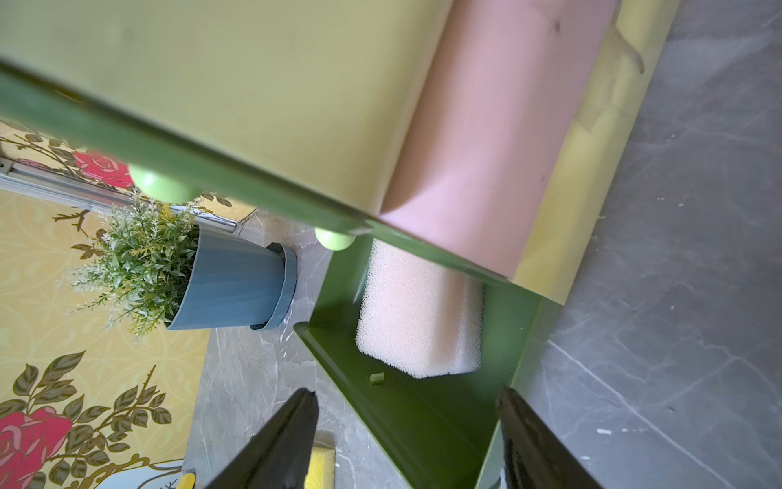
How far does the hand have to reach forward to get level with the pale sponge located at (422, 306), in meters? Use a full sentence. The remaining forward travel before the fingers are even with the pale sponge located at (422, 306) is 0.067 meters.
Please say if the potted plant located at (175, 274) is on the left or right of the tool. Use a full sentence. Horizontally, the potted plant located at (175, 274) is offset from the gripper to the left.
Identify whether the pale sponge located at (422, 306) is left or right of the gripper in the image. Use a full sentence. The lateral correction needed for the pale sponge located at (422, 306) is to the right.
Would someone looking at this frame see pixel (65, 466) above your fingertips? No.
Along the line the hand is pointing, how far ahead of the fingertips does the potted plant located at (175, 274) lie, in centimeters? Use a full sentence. The axial distance from the jaws to the potted plant located at (175, 274) is 22.7 centimeters.
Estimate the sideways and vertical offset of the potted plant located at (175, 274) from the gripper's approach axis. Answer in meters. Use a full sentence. To line the gripper up with the potted plant located at (175, 274) in its own frame, it should move 0.283 meters left and 0.094 meters down.
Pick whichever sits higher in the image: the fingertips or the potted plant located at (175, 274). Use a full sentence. The potted plant located at (175, 274) is higher in the image.
